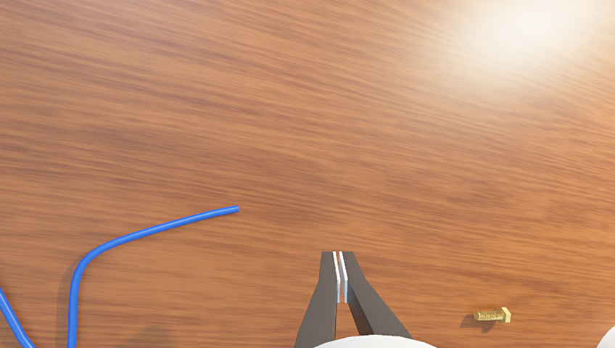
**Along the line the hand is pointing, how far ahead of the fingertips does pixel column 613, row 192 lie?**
~114 millimetres

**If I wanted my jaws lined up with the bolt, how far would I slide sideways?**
right by 110 millimetres

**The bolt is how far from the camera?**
~247 millimetres

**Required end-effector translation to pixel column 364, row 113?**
right by 19 millimetres; up by 67 millimetres; forward by 60 millimetres

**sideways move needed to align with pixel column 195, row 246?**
left by 73 millimetres

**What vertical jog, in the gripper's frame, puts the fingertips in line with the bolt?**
down by 65 millimetres

